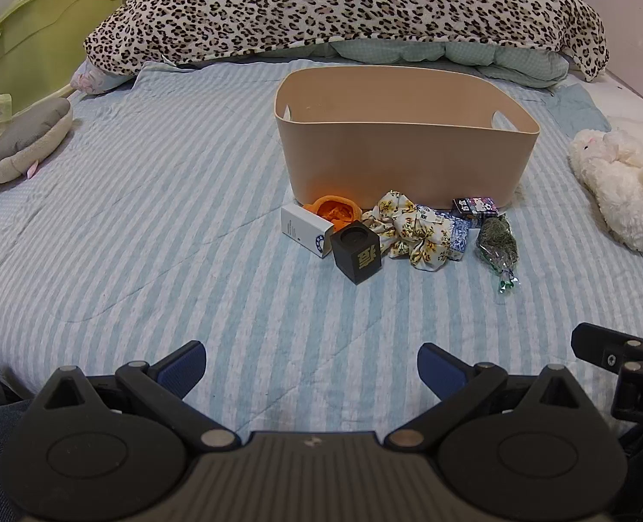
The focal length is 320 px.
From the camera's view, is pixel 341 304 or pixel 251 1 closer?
pixel 341 304

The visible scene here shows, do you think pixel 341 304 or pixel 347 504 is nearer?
pixel 347 504

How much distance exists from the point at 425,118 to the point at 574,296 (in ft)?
1.098

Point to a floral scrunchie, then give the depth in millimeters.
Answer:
(411, 236), 290 millimeters

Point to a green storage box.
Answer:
[32, 42]

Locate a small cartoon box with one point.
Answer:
(476, 206)

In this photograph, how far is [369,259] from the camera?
0.941 ft

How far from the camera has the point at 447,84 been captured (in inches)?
15.96

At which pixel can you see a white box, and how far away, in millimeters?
(306,229), 314 millimeters

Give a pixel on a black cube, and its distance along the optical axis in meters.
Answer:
[356, 252], 0.271 meters

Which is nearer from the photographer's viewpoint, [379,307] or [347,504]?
[347,504]

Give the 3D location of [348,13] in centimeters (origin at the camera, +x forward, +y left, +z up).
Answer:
(60.6, -6.8, 60.1)

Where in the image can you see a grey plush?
(27, 136)

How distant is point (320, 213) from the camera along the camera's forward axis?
33.6 centimetres

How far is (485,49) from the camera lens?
2.066ft

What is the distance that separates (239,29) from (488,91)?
0.644 meters

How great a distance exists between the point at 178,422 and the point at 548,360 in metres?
0.311

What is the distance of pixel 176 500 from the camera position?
3.9cm

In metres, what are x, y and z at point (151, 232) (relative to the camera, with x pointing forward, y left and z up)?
(0.351, 0.207, 0.035)

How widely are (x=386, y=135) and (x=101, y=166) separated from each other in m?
0.483

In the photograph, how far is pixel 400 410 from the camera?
0.745 ft

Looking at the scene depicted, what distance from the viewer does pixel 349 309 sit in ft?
0.932

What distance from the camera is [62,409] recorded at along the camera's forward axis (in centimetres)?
5.3
